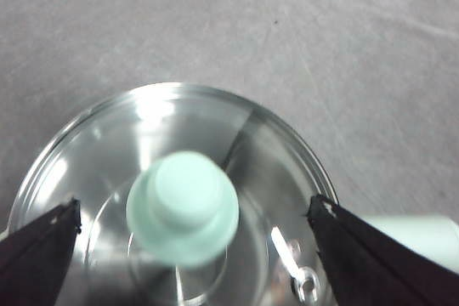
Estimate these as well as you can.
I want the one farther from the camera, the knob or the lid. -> lid
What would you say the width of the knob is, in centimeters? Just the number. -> 4.6
